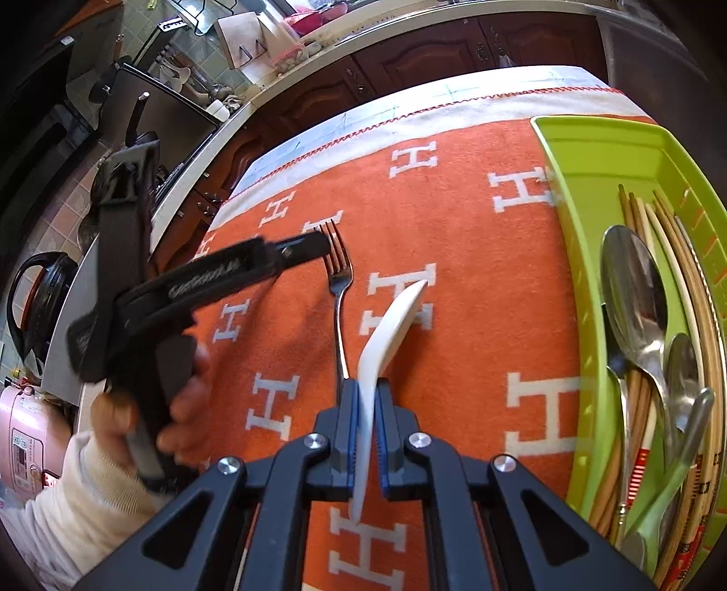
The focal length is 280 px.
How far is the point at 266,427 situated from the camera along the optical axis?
0.175 metres

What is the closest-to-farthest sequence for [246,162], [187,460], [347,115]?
[187,460] < [347,115] < [246,162]

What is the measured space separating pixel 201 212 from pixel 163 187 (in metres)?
0.226

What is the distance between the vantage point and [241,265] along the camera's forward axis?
0.121 metres

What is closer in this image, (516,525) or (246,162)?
(516,525)

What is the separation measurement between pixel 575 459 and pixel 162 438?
0.213m

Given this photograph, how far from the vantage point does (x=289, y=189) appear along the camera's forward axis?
12.60 inches

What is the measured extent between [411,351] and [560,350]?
0.081 metres

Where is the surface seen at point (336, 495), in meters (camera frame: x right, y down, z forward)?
(-0.008, 0.053, 0.068)

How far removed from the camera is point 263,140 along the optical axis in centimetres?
70.8

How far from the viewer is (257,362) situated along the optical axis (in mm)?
207

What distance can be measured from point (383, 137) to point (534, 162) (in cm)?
17.5

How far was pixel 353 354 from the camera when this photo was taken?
0.167 m

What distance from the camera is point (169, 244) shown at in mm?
451

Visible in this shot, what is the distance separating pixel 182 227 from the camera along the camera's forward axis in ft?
1.575

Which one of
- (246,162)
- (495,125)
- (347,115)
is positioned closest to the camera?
(495,125)

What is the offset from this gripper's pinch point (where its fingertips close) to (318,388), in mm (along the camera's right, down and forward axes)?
(-30, 11, 40)

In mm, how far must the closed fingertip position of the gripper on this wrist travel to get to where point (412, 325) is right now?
48

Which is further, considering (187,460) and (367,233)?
(367,233)

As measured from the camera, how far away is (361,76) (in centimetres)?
56.6

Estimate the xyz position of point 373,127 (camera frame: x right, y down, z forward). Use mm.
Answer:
(12, -235, 297)

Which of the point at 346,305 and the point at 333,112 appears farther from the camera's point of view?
the point at 333,112

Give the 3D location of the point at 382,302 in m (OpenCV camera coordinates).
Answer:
(0.012, -0.007, 0.174)

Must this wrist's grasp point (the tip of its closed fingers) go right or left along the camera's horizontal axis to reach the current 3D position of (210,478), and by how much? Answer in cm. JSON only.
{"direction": "left", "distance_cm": 4.3}

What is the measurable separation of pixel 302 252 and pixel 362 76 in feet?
2.428

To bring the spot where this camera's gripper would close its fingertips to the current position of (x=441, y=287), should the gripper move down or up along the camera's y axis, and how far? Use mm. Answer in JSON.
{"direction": "up", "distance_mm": 52}

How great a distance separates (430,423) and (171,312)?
0.133m
